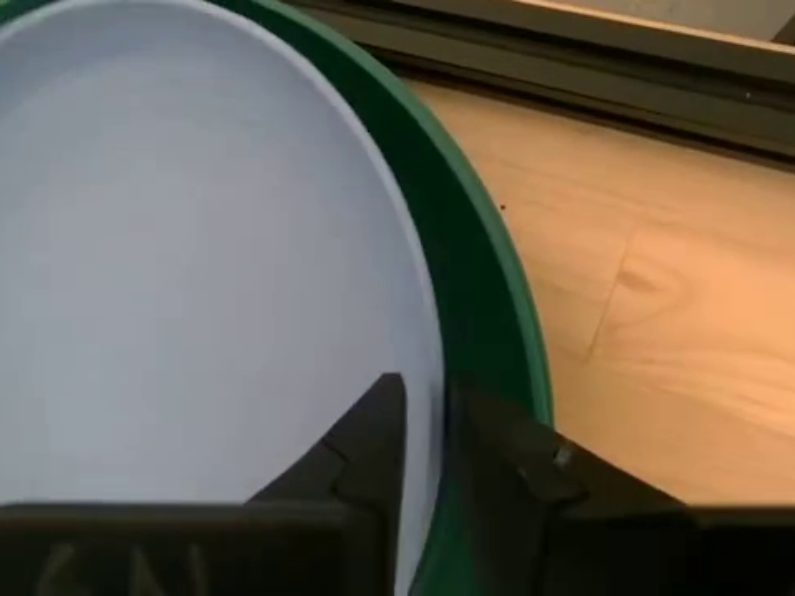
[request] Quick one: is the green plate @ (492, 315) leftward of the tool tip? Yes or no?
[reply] No
